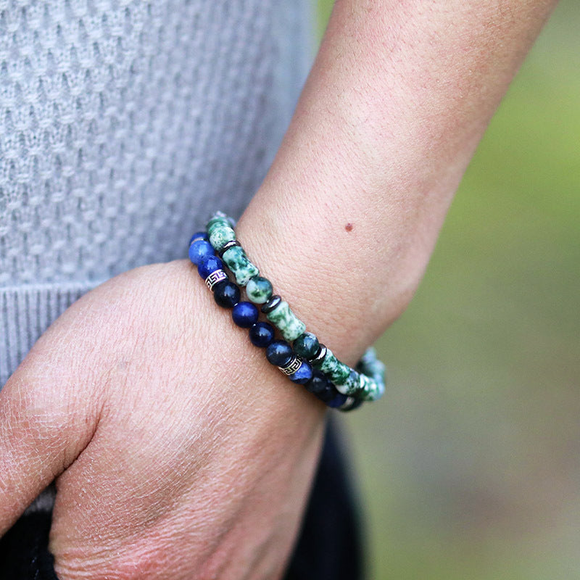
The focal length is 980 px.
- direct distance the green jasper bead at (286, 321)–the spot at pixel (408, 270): 5.1 cm
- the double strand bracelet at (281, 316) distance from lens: 30.0 cm
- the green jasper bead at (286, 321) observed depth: 30.0 cm
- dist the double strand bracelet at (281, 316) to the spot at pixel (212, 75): 9.6 cm
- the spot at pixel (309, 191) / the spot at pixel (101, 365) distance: 8.3 cm
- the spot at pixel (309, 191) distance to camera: 30.3 cm
